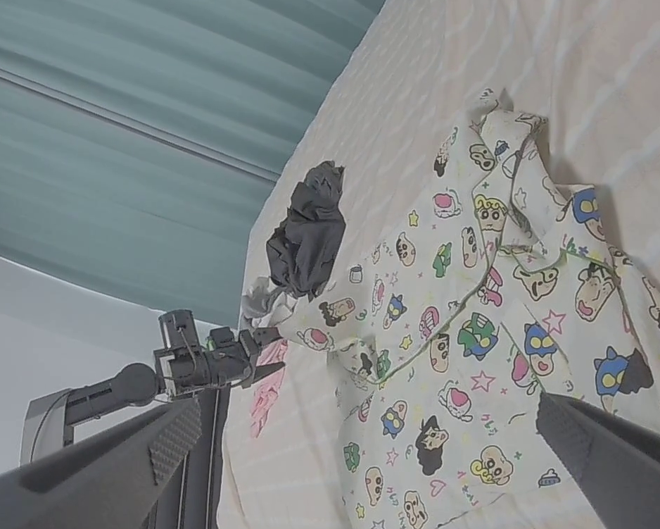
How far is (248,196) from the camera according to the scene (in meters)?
2.10

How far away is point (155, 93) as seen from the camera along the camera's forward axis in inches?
62.59

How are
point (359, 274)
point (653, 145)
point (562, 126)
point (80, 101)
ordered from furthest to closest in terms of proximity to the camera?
point (80, 101) → point (359, 274) → point (562, 126) → point (653, 145)

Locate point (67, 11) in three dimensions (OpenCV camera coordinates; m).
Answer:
(-1.244, -1.111, 1.231)

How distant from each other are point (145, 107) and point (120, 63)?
254mm

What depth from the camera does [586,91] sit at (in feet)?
0.99

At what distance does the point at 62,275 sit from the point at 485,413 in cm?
314.9

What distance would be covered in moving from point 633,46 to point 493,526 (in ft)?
1.65

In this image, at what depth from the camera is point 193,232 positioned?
2298 millimetres

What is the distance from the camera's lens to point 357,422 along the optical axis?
55.0 centimetres

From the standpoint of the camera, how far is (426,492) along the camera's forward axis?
0.39 meters

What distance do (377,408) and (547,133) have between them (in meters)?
0.43

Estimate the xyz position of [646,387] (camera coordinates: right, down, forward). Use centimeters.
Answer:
(22.2, 9.4, 19.9)

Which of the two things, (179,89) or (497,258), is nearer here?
(497,258)

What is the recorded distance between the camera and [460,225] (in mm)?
443

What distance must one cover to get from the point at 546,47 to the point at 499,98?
0.10 metres

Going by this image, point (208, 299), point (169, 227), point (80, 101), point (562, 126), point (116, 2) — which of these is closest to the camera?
point (562, 126)

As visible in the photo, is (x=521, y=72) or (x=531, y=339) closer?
(x=531, y=339)

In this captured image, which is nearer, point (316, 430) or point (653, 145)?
point (653, 145)

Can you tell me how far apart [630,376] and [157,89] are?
197.2 centimetres

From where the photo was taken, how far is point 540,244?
1.029 feet

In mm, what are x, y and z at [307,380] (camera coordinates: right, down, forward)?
(-50, 253, 790)

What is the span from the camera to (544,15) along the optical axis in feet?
1.09
